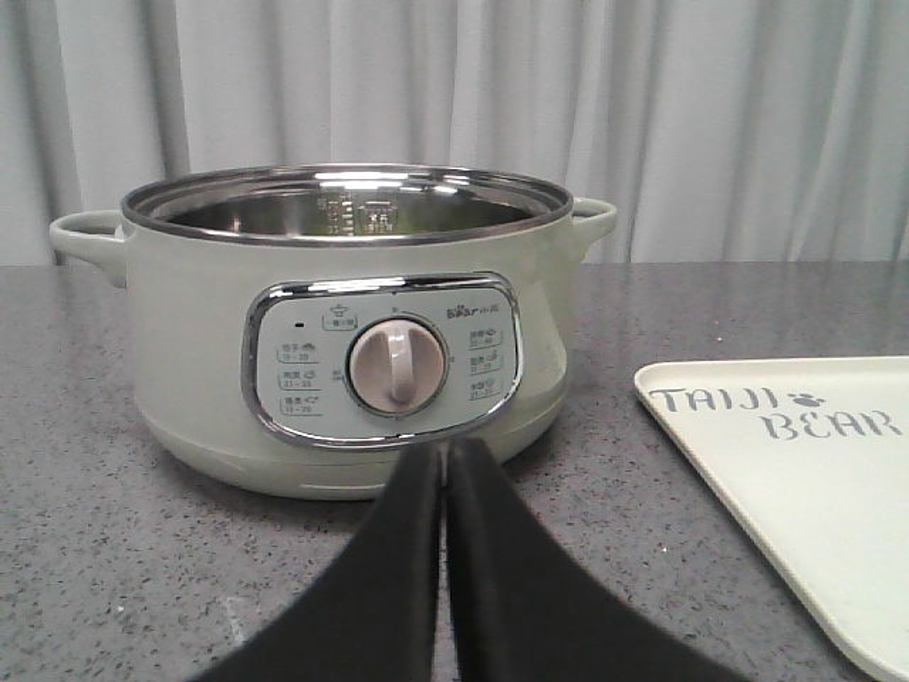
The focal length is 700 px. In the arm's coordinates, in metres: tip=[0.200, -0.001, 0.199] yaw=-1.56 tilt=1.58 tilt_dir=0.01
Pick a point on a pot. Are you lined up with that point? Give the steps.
Pot: at (333, 318)
Where the gripper would land if lowered vertically: below the image
Offset right in the image ≈ -0.039 m
Offset up in the image ≈ 0.160 m
Image right, in the arm's axes = (cos(yaw), sin(yaw)) = (cos(-1.56), sin(-1.56)) = (0.011, -1.000)
Image up, in the arm's axes = (-sin(yaw), cos(yaw)) = (1.000, 0.011)
Move = offset right · image right + offset up · image up = -0.039 · (0.011, -1.000) + 0.160 · (1.000, 0.011) = (0.160, 0.041) m
Goal = tip + move = (0.200, -0.001) + (0.160, 0.041) = (0.360, 0.040) m
Length of the move = √(0.160² + 0.041²) = 0.165 m
Lined up (within 0.02 m)? 0.165 ≥ 0.02, so no
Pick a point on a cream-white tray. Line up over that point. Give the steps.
Cream-white tray: at (800, 441)
Where the gripper would land if lowered vertically: below the image
Offset right in the image ≈ 0.209 m
Offset up in the image ≈ 0.239 m
Image right, in the arm's axes = (cos(yaw), sin(yaw)) = (cos(-1.56), sin(-1.56)) = (0.011, -1.000)
Image up, in the arm's axes = (-sin(yaw), cos(yaw)) = (1.000, 0.011)
Move = offset right · image right + offset up · image up = 0.209 · (0.011, -1.000) + 0.239 · (1.000, 0.011) = (0.241, -0.206) m
Goal = tip + move = (0.200, -0.001) + (0.241, -0.206) = (0.441, -0.207) m
Length of the move = √(0.241² + (-0.206)²) = 0.317 m
Lined up already (within 0.02 m)? 0.317 ≥ 0.02, so no
